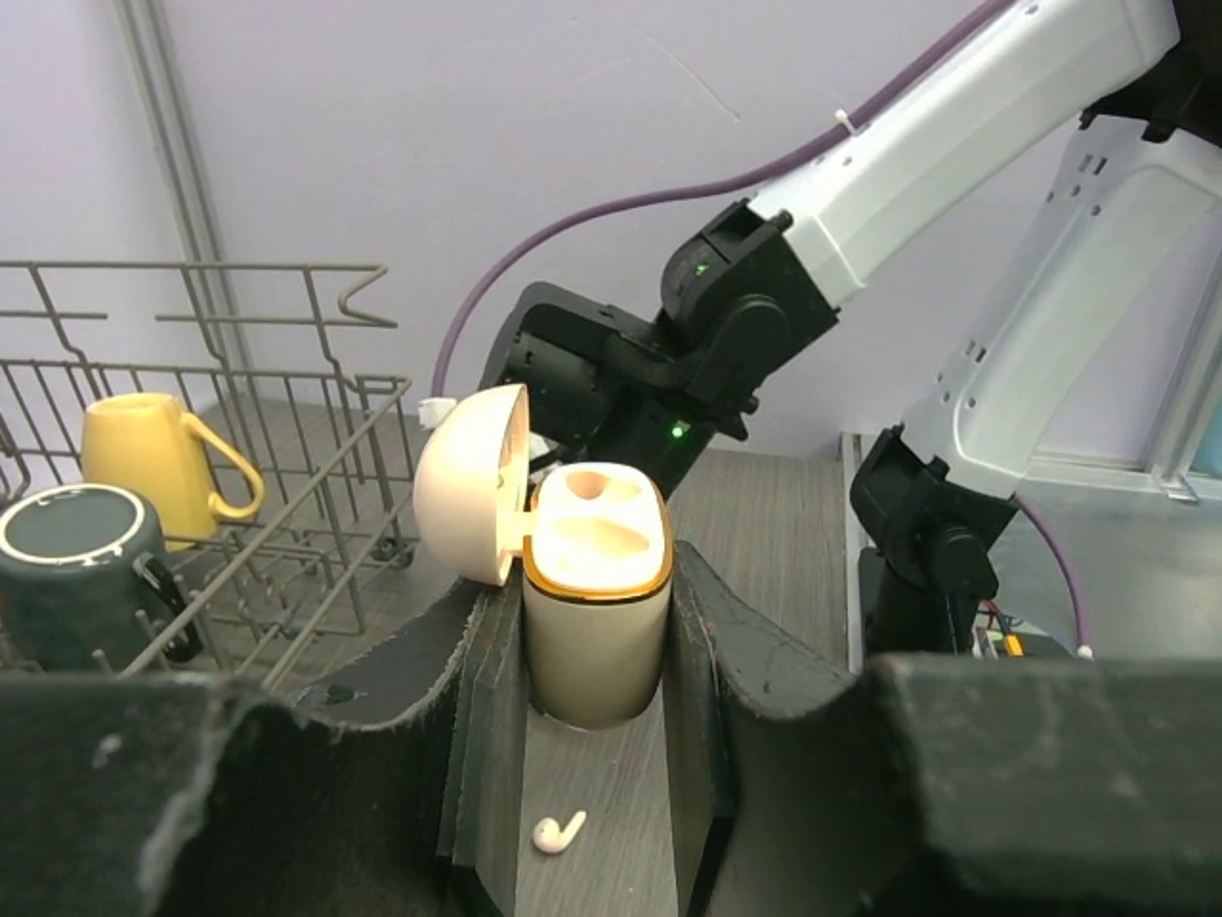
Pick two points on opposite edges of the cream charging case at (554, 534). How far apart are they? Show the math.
Real size ≈ 5.2 cm
Edges: (459, 403), (658, 679)
Apparent size = √((658 − 459)² + (679 − 403)²) = 340 px
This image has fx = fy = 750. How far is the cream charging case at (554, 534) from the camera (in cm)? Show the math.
Depth = focal length × real size / apparent size = 750 × 5.2 / 340 = 11.5 cm
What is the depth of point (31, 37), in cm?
65.4
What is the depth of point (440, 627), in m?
0.096
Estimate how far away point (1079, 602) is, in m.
0.516
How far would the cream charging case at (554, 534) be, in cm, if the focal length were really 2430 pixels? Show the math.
Depth = focal length × real size / apparent size = 2430 × 5.2 / 340 = 37.2 cm
